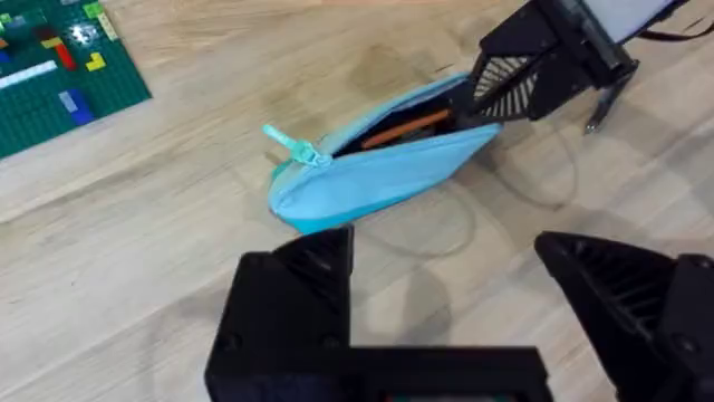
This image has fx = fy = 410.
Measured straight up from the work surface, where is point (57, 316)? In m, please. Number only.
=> 0.000
